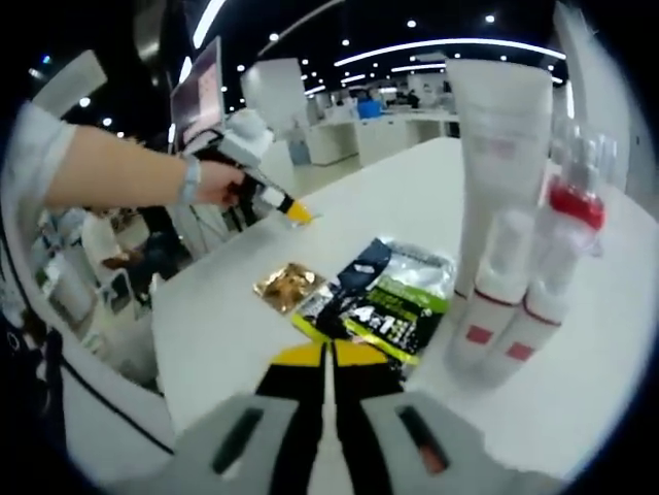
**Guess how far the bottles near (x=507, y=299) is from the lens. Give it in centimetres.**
about 7.2 cm

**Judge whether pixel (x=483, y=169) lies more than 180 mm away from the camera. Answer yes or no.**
no

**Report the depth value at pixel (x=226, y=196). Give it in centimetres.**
about 29.1 cm

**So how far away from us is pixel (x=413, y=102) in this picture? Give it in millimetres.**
about 3615 mm

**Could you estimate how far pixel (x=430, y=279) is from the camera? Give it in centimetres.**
about 19.6 cm

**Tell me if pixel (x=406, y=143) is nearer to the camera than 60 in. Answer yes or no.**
no

